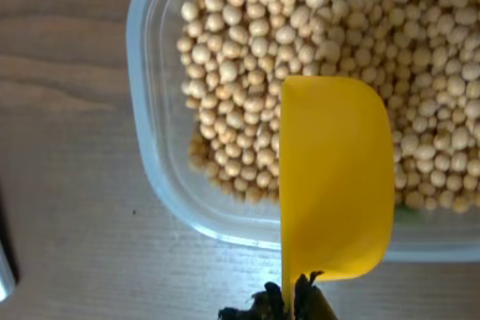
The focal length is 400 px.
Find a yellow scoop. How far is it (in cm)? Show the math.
Location: (335, 143)
Endpoints: (333, 77), (339, 278)
Span in the image = sqrt((339 - 333)**2 + (278 - 77)**2) = 201 px
True span ~ 5.7 cm
Distance = focal length * true span / span in the image = 400 * 5.7 / 201 = 11.3 cm
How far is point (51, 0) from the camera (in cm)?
21.6
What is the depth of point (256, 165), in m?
0.171
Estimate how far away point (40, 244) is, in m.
0.277
